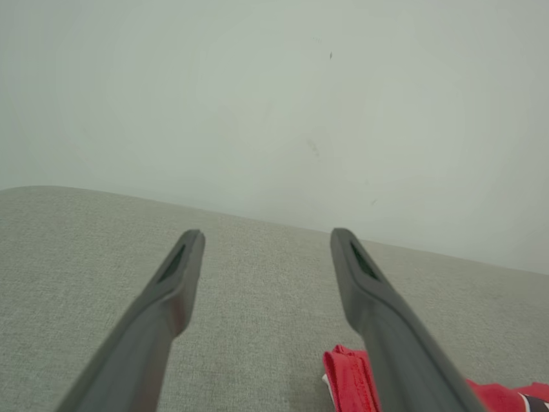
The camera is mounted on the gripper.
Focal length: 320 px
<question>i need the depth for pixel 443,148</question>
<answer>Approx. 64.8 cm.</answer>
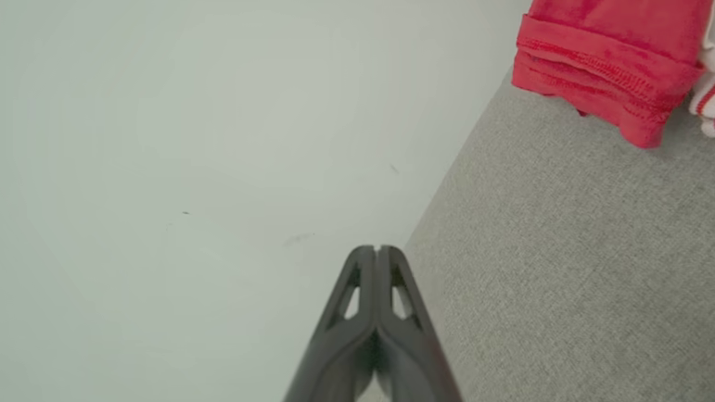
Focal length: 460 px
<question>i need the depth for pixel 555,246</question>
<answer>Approx. 23.4 cm.</answer>
